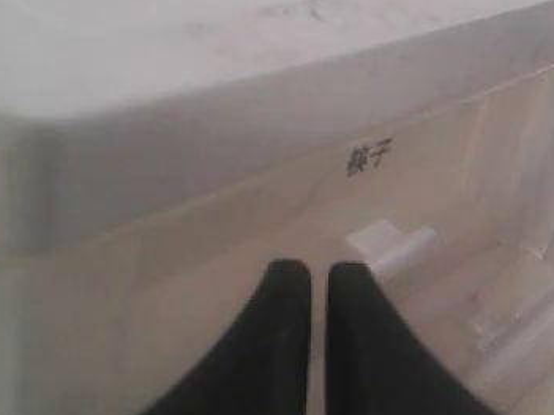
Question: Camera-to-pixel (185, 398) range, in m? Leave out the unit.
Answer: 0.080

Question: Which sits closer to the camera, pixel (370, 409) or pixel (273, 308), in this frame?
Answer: pixel (370, 409)

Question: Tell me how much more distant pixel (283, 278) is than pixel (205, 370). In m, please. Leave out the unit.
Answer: 0.023

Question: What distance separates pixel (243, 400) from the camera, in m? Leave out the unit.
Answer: 0.078

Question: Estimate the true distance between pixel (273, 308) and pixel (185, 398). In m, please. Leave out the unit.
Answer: 0.022

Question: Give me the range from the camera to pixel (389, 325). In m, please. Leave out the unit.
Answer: 0.093

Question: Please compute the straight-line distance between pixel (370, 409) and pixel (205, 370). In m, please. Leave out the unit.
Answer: 0.019

